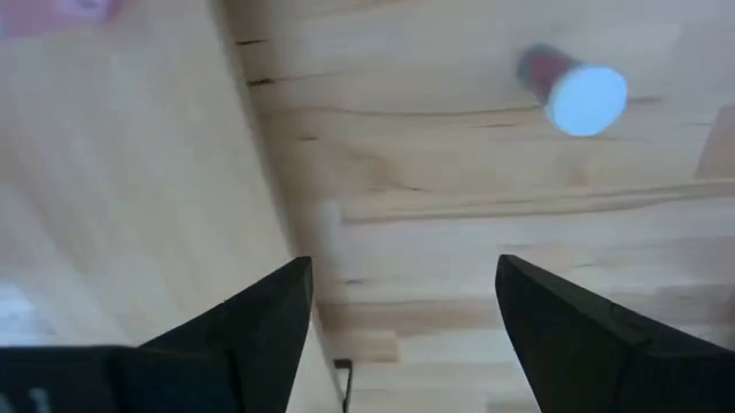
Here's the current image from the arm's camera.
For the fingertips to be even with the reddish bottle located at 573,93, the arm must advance 1.9 inches.
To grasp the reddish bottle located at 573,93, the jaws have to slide right.
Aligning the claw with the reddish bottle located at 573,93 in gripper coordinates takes 2.5 inches to the right and 1.8 inches up.
